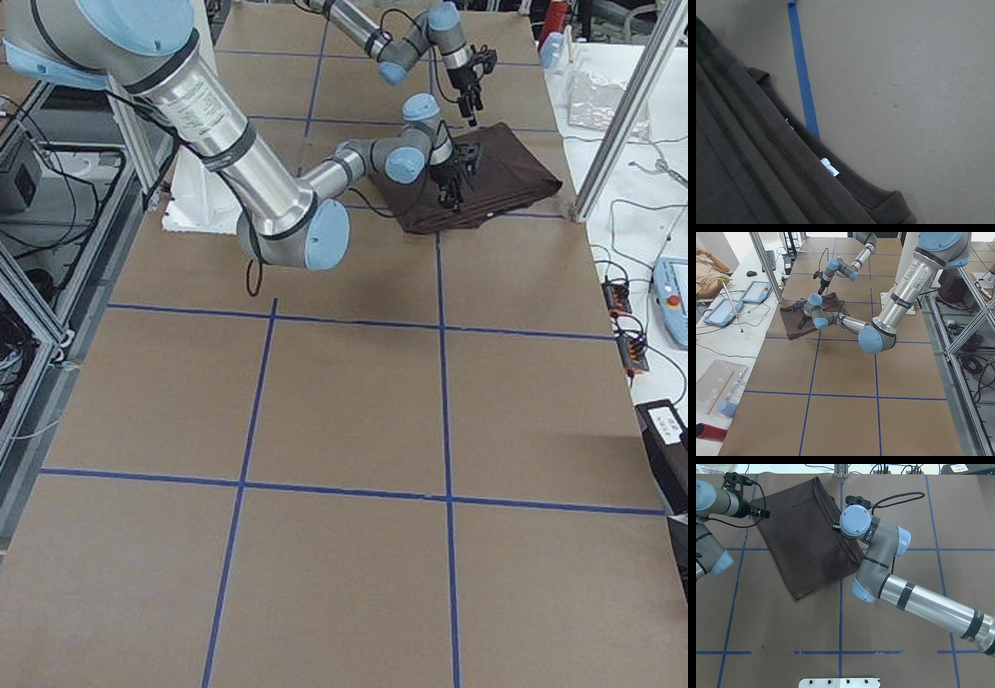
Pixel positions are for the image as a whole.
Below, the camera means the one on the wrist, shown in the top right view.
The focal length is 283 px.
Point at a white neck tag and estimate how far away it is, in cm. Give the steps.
Location: (829, 169)
Opposite edges: (822, 158), (837, 175)
Span in the image = √((837 − 822)² + (175 − 158)²) = 23 px
Physical span ≈ 1.9 cm
Depth = focal length × physical span / span in the image = 283 × 1.9 / 23 = 23.4 cm
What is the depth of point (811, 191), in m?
0.222
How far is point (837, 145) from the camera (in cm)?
23.6
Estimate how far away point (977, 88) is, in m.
0.238
